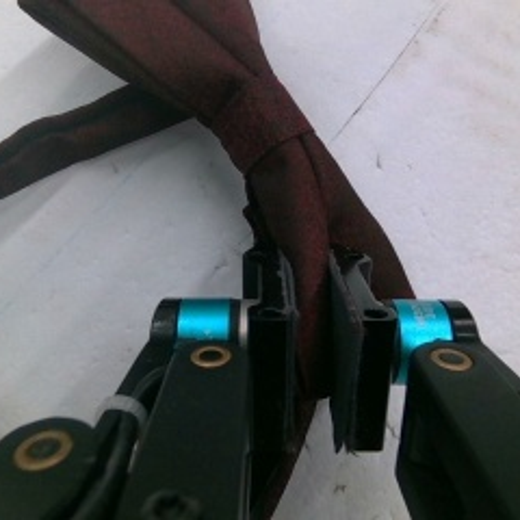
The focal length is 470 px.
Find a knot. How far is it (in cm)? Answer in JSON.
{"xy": [261, 120], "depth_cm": 8.9}
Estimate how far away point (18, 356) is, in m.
0.112
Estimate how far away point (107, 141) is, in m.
0.124
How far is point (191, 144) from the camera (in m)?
0.128
